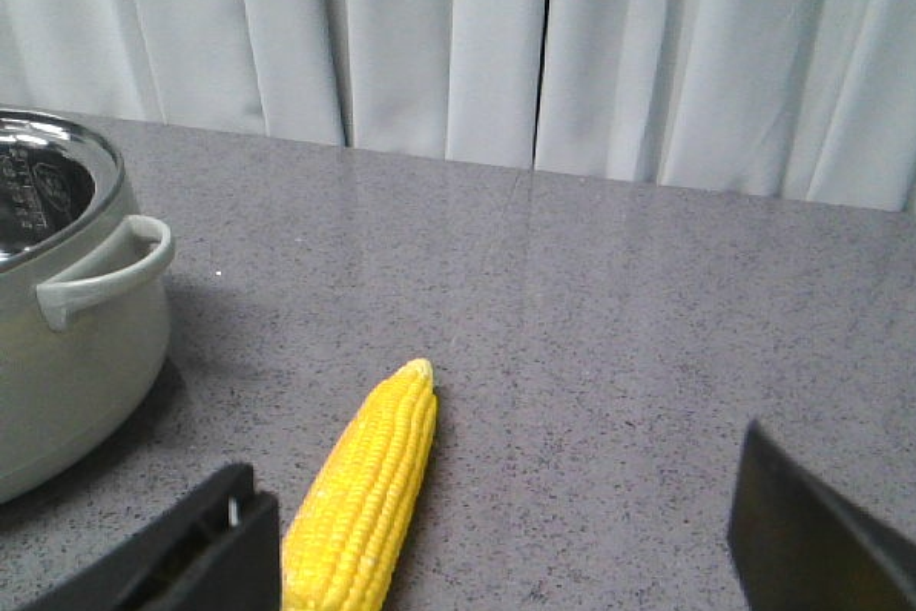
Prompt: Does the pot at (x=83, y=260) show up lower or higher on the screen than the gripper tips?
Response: higher

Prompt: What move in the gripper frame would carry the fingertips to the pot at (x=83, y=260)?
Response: left 0.191 m, down 0.034 m, forward 0.239 m

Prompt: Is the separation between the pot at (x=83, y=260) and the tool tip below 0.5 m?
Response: yep

